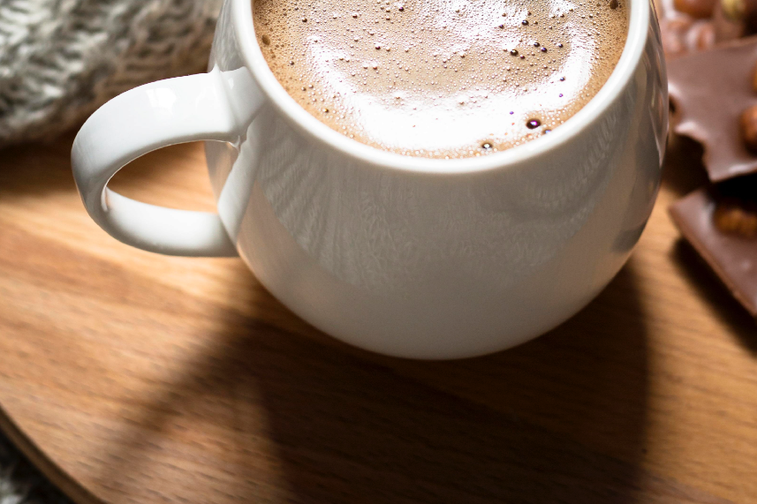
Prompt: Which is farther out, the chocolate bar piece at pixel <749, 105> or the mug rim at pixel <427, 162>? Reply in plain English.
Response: Looks like the chocolate bar piece.

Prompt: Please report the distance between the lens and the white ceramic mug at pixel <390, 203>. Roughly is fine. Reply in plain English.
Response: Estimated at 283 millimetres.

